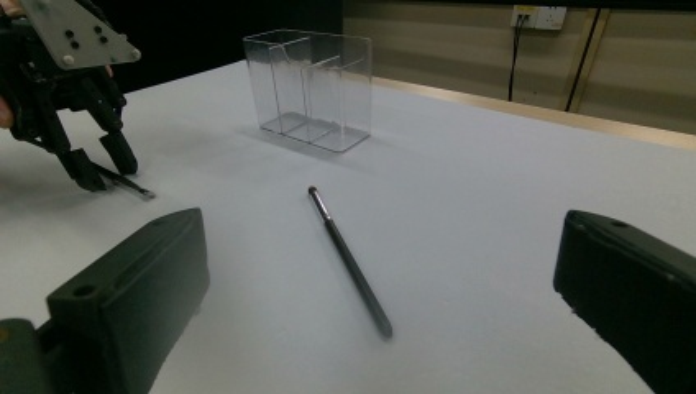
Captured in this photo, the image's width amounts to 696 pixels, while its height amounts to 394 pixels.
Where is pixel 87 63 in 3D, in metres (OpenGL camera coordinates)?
(-0.194, 0.099, -0.264)

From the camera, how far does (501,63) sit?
1.390 meters

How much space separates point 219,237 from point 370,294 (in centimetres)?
12.4

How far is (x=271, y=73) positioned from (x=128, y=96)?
0.328 meters

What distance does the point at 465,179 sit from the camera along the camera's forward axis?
12.31 inches

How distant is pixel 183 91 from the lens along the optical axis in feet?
1.830

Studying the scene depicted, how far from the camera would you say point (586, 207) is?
27.2 centimetres

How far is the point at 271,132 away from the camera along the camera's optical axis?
1.355 feet

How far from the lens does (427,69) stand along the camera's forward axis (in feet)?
5.165

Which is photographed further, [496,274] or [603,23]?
[603,23]

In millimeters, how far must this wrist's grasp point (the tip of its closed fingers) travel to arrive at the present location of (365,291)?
107

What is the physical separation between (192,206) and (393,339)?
20.0 centimetres

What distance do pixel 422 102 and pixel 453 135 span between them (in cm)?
10.6

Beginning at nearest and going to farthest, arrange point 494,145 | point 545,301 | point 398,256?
point 545,301 < point 398,256 < point 494,145

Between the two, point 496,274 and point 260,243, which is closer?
point 496,274

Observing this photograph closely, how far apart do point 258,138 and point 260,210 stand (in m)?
0.140

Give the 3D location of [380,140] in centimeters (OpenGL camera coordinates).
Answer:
(3.5, 6.0, -38.3)

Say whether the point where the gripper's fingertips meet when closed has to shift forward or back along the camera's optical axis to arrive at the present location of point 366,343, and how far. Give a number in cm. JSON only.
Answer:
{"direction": "forward", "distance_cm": 7.3}

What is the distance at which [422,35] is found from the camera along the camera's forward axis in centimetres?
151.1

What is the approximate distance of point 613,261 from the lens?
7.5 cm

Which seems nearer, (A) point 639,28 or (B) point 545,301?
(B) point 545,301

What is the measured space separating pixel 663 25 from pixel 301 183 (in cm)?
137.2

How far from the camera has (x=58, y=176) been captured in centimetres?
34.8

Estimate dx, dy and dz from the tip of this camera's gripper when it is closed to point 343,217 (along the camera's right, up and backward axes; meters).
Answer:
(-0.012, -0.010, -0.164)

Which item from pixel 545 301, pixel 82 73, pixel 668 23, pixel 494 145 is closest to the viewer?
pixel 545 301

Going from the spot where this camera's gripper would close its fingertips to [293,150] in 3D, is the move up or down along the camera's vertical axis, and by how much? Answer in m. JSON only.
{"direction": "up", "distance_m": 0.055}

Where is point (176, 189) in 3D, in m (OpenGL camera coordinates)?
(-0.153, 0.006, -0.319)
